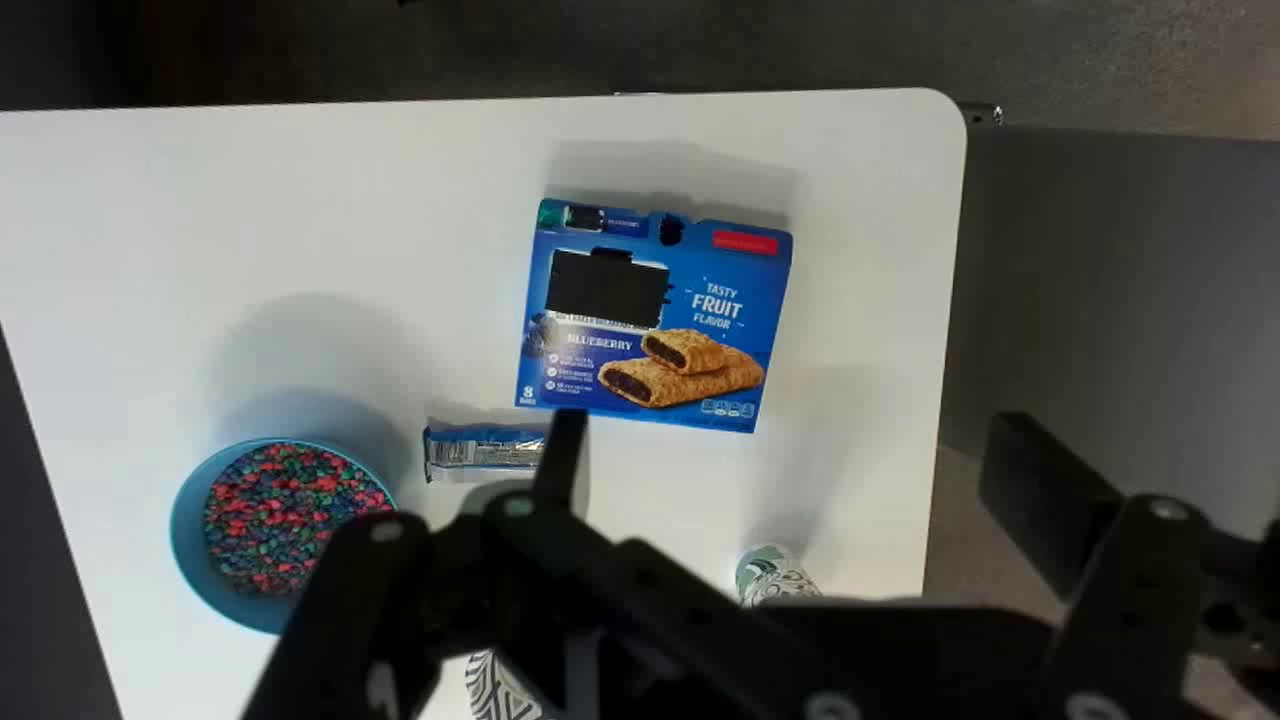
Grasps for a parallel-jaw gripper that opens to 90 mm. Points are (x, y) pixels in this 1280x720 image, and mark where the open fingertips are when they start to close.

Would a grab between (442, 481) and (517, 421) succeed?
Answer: No

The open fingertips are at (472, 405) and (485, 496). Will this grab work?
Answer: Yes

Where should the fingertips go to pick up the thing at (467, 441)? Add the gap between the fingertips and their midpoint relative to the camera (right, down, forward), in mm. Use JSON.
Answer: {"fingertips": [[476, 409], [476, 492]], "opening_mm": 77, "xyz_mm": [-144, 76, 624]}

